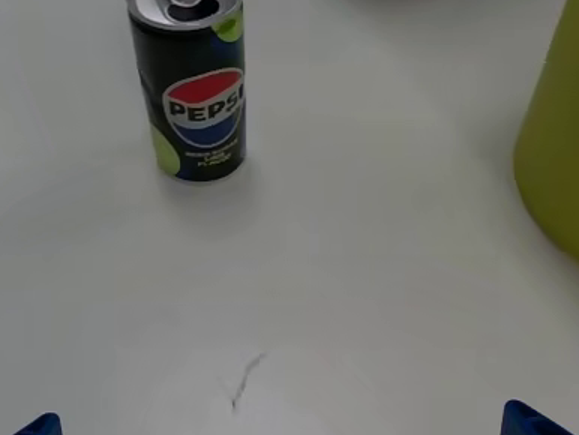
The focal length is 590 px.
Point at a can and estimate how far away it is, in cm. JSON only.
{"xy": [186, 32], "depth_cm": 24.8}
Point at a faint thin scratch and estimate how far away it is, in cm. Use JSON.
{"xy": [236, 398], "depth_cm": 25.9}
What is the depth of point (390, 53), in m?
0.400
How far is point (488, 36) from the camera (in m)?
0.414
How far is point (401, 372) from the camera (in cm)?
27.2
